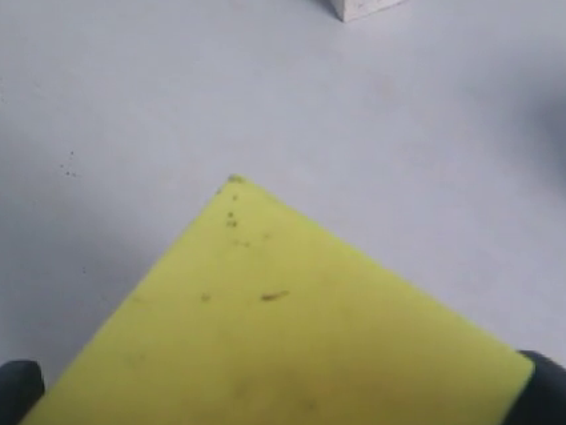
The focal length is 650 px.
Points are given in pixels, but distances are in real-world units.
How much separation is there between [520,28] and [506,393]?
0.275 meters

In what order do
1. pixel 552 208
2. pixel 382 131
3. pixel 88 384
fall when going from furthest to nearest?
pixel 382 131
pixel 552 208
pixel 88 384

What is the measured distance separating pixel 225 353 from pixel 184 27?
27.2 centimetres

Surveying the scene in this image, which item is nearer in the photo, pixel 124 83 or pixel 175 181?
pixel 175 181

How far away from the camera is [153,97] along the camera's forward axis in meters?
0.324

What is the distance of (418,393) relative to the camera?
0.336 feet

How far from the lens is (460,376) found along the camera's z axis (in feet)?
0.340

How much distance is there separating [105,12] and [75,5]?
0.018 metres

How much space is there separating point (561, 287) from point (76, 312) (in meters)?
0.198

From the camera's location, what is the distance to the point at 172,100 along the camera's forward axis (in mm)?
323

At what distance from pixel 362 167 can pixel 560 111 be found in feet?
0.314

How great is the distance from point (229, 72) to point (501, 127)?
0.436ft

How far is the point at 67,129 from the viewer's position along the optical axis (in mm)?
316

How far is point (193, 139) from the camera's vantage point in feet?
1.021

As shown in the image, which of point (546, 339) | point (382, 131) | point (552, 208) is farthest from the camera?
point (382, 131)

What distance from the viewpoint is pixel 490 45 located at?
0.331 meters

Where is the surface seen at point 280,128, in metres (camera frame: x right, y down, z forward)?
(-0.001, -0.040, 0.312)

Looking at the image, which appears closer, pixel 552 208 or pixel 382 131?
pixel 552 208

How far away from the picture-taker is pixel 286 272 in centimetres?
11.1

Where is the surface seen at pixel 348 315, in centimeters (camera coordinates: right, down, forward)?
(1.1, 1.7, 10.8)

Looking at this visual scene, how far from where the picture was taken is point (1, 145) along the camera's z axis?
0.313m

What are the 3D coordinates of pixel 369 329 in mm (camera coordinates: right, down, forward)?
(14, 19, 107)

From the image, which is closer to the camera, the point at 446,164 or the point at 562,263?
the point at 562,263
